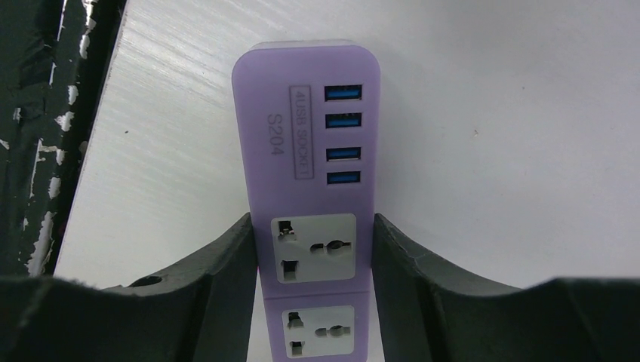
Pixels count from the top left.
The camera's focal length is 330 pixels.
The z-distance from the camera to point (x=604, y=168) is 16 centimetres.
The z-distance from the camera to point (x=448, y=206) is 17 centimetres.
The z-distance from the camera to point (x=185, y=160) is 15 centimetres.
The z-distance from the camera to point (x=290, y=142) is 11 centimetres.
